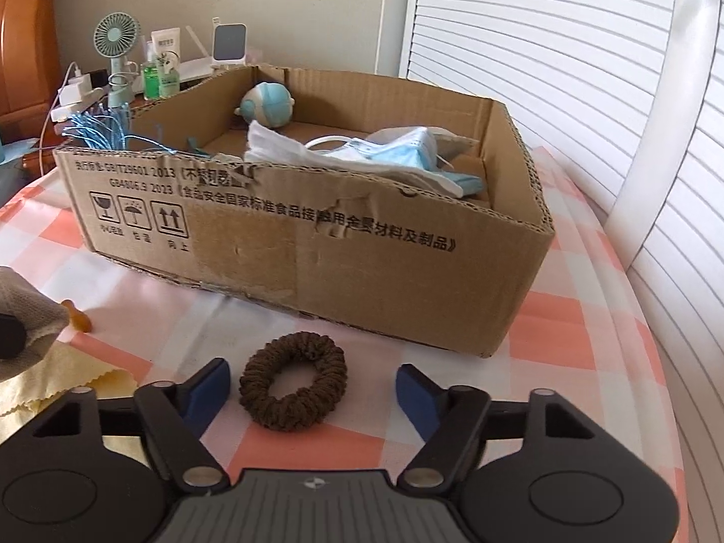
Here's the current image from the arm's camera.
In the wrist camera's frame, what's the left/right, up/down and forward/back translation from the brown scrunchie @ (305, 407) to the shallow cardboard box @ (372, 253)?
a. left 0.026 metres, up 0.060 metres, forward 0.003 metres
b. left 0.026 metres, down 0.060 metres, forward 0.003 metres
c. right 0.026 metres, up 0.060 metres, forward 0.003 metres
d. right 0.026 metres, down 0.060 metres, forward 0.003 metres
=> c
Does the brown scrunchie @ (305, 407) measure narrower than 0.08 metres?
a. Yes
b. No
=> a
